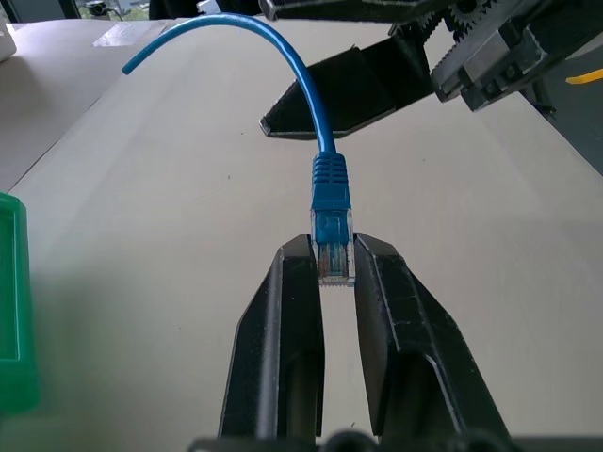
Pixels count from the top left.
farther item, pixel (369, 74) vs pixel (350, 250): Pixel (369, 74)
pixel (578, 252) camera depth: 188 millimetres
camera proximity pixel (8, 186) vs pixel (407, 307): Pixel (407, 307)
